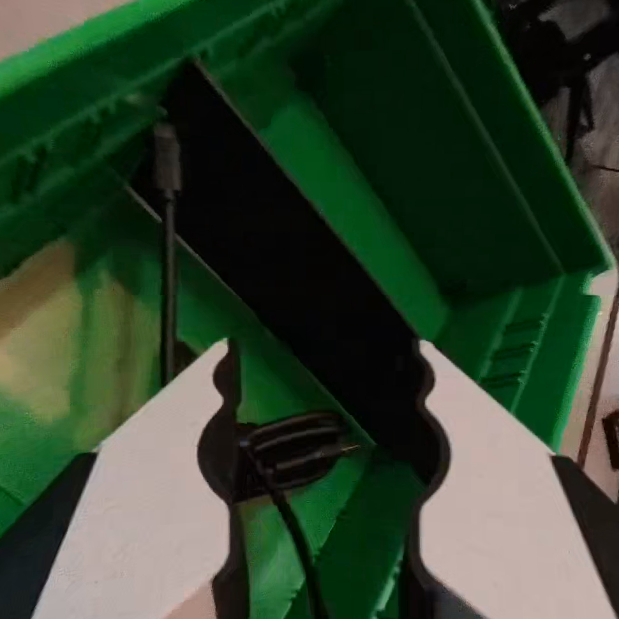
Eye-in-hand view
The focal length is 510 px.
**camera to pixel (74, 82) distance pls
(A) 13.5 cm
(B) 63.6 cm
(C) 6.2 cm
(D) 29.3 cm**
(A)

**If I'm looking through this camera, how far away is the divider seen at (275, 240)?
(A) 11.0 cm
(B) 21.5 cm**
(B)

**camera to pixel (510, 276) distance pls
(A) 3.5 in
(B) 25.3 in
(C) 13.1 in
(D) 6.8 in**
(C)

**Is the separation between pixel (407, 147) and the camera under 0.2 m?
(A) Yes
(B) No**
(B)

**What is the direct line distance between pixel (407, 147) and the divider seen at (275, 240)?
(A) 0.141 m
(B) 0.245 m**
(A)

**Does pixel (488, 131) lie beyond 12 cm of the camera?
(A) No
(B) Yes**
(B)

